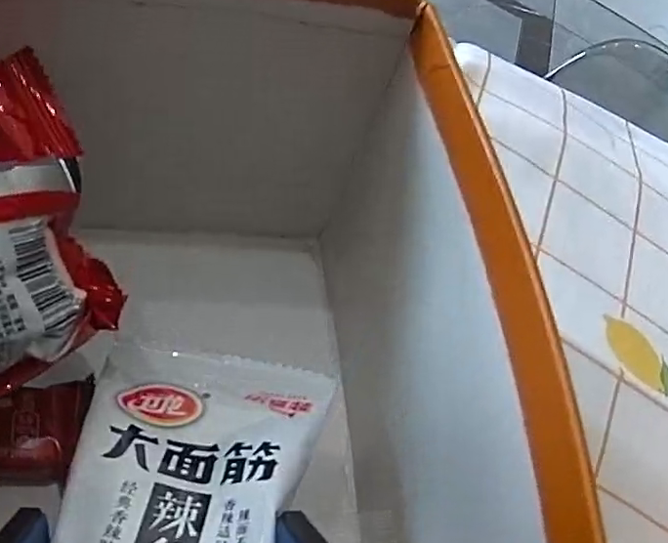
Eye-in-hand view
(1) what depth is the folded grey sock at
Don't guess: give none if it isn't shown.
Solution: none
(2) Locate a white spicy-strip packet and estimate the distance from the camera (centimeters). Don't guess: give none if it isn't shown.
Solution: x=175, y=527, 13.1 cm
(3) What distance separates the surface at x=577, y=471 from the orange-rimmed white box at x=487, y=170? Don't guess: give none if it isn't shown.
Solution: Approx. 6.8 cm
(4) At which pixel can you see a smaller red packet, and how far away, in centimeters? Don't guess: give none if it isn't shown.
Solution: x=19, y=430, 17.6 cm
